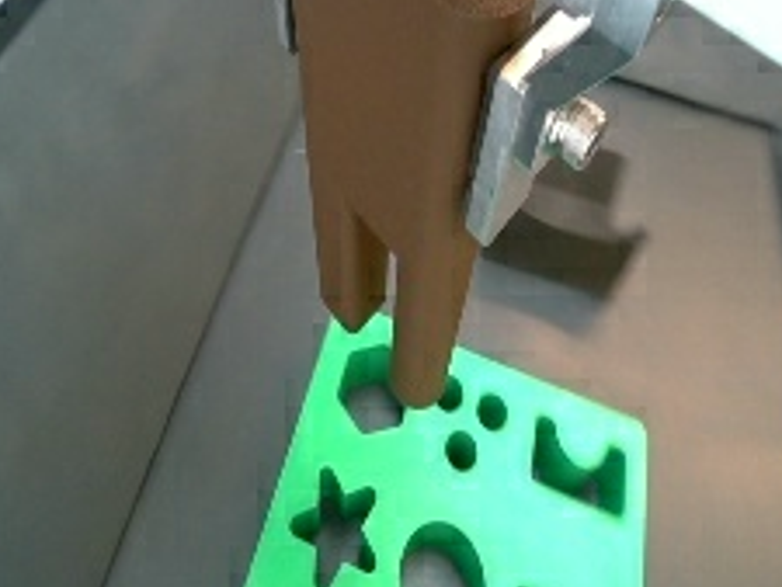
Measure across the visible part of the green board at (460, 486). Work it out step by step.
Real size ≈ 24.0 cm
Edges: (279, 486), (644, 486)
Apparent size = 644 − 279 = 365 px
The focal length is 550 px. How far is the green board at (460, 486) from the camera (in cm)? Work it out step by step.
Depth = focal length × real size / apparent size = 550 × 24.0 / 365 = 36.2 cm
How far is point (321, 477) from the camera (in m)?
0.36
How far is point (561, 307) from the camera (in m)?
0.48
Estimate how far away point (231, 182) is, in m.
0.49
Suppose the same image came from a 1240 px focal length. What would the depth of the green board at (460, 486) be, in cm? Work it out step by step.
Depth = focal length × real size / apparent size = 1240 × 24.0 / 365 = 81.5 cm
